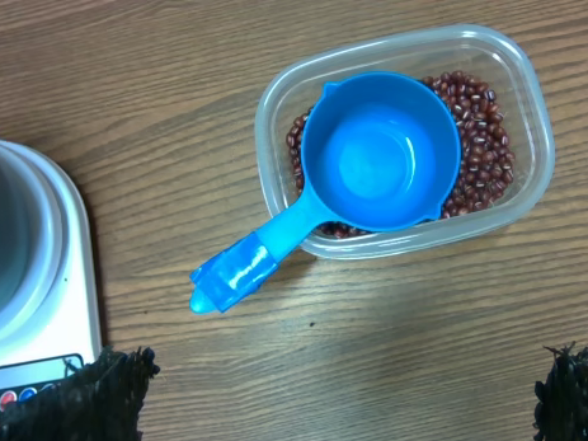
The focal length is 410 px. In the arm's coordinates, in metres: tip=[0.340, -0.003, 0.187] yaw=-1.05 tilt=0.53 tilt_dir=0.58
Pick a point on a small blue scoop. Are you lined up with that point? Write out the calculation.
Small blue scoop: at (381, 153)
Going straight down, the gripper lands at: (358, 305)
Gap right in the image ~ 0.014 m
Gap up in the image ~ 0.099 m
Image right, in the arm's axes = (cos(yaw), sin(yaw)) = (cos(-1.05), sin(-1.05)) = (0.498, -0.867)
Image up, in the arm's axes = (-sin(yaw), cos(yaw)) = (0.867, 0.498)
Move = gap right * image right + gap up * image up = 0.014 * (0.498, -0.867) + 0.099 * (0.867, 0.498) = (0.093, 0.037) m
Target = tip + move = (0.340, -0.003) + (0.093, 0.037) = (0.433, 0.034) m
Length of the move = sqrt(0.093**2 + 0.037**2) = 0.100 m
Lined up (within 0.02 m)? 0.100 >= 0.02, so no
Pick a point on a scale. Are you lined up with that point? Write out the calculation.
Scale: at (40, 338)
Going straight down, the gripper lands at: (358, 305)
Gap right in the image ~ -0.216 m
Gap up in the image ~ -0.025 m
Image right, in the arm's axes = (cos(yaw), sin(yaw)) = (cos(-1.05), sin(-1.05)) = (0.498, -0.867)
Image up, in the arm's axes = (-sin(yaw), cos(yaw)) = (0.867, 0.498)
Move = gap right * image right + gap up * image up = -0.216 * (0.498, -0.867) + (-0.025) * (0.867, 0.498) = (-0.129, 0.175) m
Target = tip + move = (0.340, -0.003) + (-0.129, 0.175) = (0.211, 0.172) m
Length of the move = sqrt((-0.129)**2 + 0.175**2) = 0.217 m
Lined up (within 0.02 m)? 0.217 >= 0.02, so no
